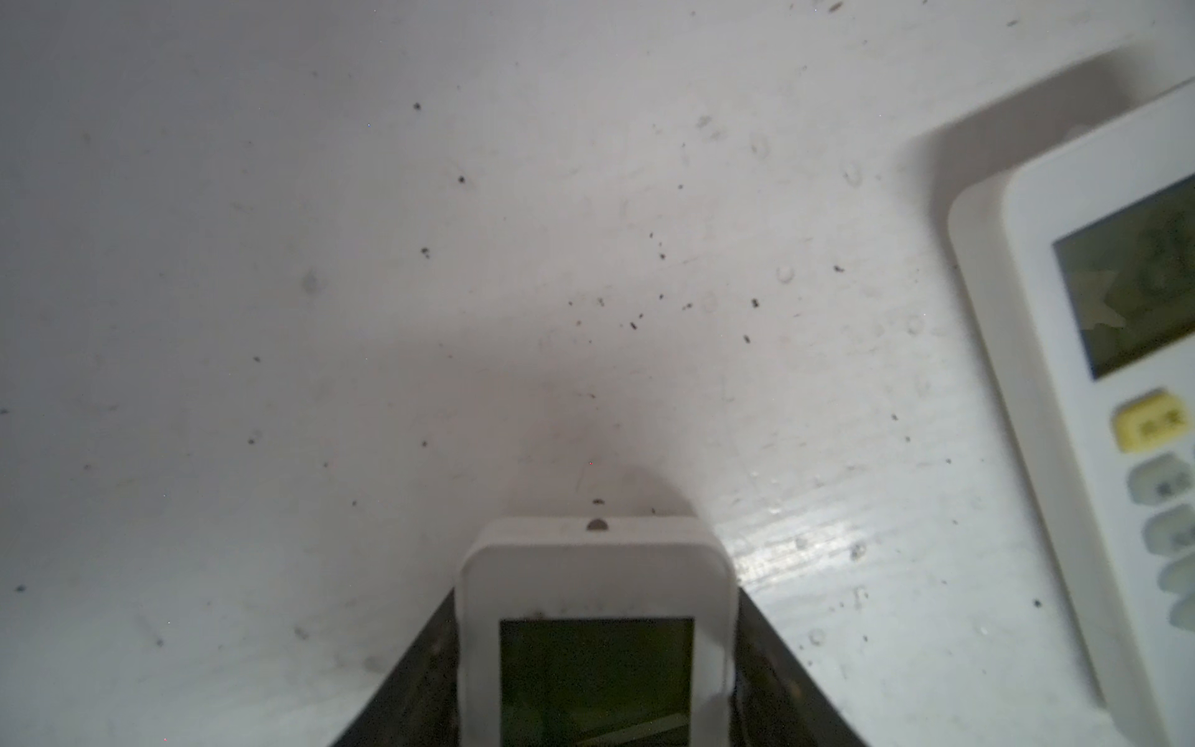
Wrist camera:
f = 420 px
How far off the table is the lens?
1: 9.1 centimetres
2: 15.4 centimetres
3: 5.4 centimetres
1: 9.1 centimetres
